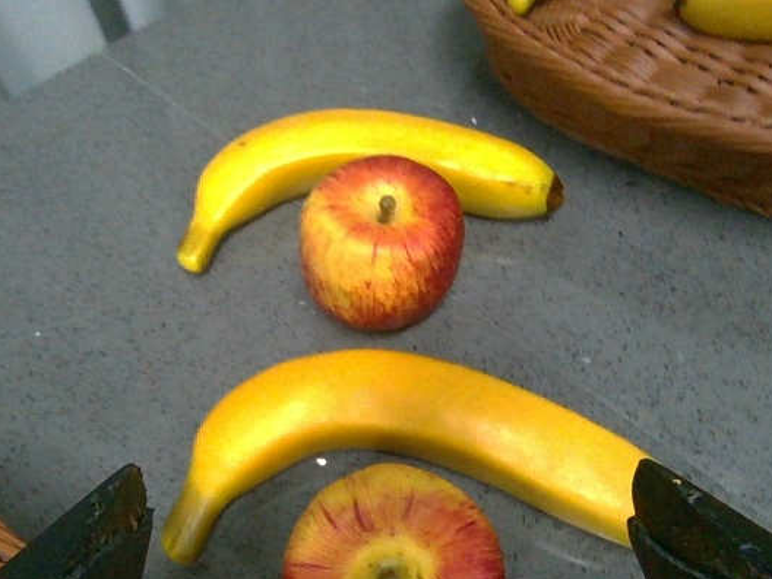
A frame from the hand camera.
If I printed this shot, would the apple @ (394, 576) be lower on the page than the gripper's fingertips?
Yes.
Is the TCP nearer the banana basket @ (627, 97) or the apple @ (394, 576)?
The closer one is the apple.
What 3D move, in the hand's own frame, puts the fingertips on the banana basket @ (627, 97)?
Move the gripper 0.128 m to the right, 0.037 m up and 0.205 m forward.
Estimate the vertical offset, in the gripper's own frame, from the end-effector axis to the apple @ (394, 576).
The up/down move of the end effector in its own frame that lines it up with the apple @ (394, 576) is 0.067 m down.
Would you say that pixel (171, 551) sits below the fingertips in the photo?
Yes.
